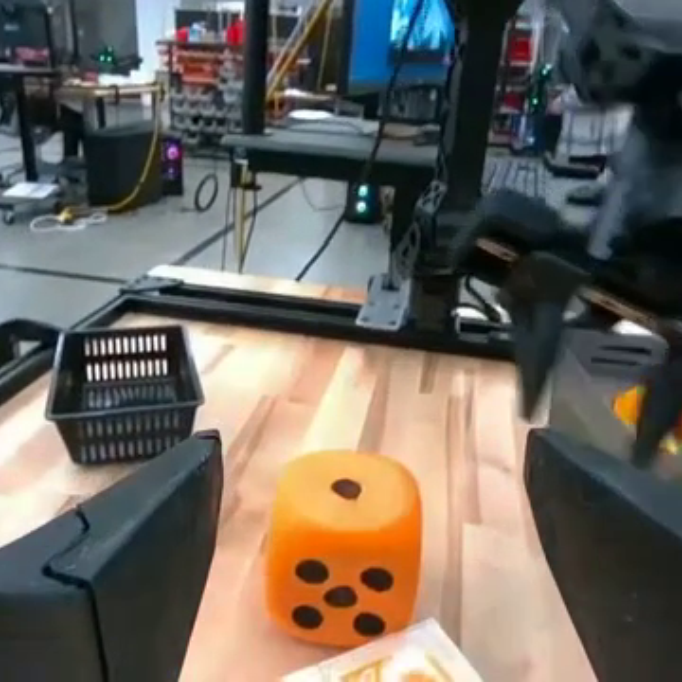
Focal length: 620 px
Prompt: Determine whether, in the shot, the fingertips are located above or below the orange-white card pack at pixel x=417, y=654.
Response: above

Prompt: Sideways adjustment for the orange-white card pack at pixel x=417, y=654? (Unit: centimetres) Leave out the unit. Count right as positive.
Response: +3.7

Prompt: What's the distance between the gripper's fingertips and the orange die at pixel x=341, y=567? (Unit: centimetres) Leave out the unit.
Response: 22.0

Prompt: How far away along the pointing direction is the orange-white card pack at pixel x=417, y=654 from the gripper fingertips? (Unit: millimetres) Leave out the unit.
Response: 145

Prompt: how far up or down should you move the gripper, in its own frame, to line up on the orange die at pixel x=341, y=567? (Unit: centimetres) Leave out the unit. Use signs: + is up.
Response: -15.5

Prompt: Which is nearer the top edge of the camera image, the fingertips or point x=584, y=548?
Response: the fingertips

